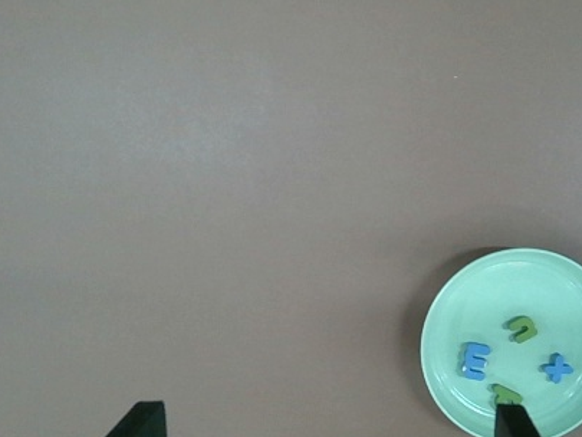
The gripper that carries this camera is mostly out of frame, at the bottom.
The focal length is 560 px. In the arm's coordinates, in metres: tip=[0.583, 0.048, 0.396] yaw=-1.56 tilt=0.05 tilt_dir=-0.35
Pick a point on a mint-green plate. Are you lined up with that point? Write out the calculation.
Mint-green plate: pixel (538, 283)
Where the gripper would land: (348, 270)
Gap right in the image ≈ 0.191 m
Gap up in the image ≈ -0.017 m
Image right, in the arm's axes = (cos(yaw), sin(yaw)) = (cos(-1.56), sin(-1.56)) = (0.011, -1.000)
Image up, in the arm's axes = (-sin(yaw), cos(yaw)) = (1.000, 0.011)
Move = gap right · image right + gap up · image up = 0.191 · (0.011, -1.000) + (-0.017) · (1.000, 0.011) = (-0.015, -0.191) m
Goal = tip + move = (0.583, 0.048) + (-0.015, -0.191) = (0.568, -0.143) m
Distance to move = √((-0.015)² + (-0.191)²) = 0.192 m
Lined up (within 0.02 m)? 0.192 ≥ 0.02, so no
